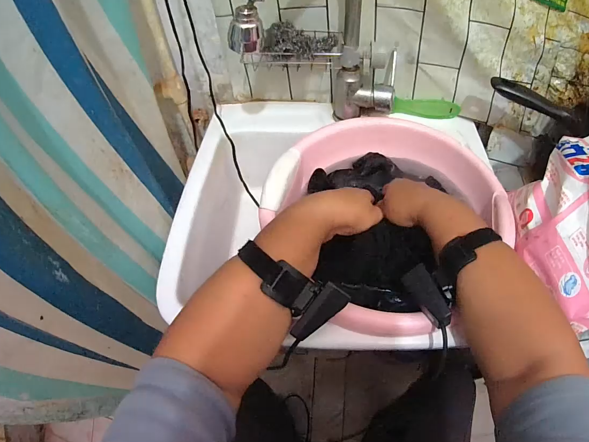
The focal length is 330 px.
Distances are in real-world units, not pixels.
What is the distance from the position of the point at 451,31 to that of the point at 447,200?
0.290m

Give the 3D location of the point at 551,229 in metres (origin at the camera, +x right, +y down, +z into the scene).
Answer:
(0.309, 0.011, 0.310)

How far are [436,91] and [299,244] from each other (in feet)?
1.321

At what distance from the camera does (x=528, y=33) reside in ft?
1.200

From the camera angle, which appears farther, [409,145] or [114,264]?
[409,145]

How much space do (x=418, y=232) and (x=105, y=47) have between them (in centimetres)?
47.8

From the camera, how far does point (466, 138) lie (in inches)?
20.40

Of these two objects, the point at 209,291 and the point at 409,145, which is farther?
the point at 409,145

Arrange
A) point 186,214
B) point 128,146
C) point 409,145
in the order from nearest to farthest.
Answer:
point 128,146 → point 186,214 → point 409,145

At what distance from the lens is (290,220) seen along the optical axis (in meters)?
0.324

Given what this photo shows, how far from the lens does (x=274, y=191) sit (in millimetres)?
440

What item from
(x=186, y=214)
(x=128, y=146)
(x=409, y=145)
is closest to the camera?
(x=128, y=146)

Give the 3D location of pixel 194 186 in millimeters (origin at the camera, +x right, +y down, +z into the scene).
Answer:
(-151, -52, 480)

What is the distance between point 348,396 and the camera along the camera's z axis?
100.9 cm

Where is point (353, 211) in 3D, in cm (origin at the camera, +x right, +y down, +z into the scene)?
(6.2, -1.0, 34.5)

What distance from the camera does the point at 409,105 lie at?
1.791 feet

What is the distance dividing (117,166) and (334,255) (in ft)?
0.973

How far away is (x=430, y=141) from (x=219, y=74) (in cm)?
38.9

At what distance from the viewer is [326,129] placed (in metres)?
0.503

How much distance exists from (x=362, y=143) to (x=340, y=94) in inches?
3.46

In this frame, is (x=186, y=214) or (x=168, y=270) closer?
(x=168, y=270)

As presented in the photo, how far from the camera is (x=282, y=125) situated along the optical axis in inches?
21.52

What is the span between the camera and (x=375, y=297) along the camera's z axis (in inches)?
16.29
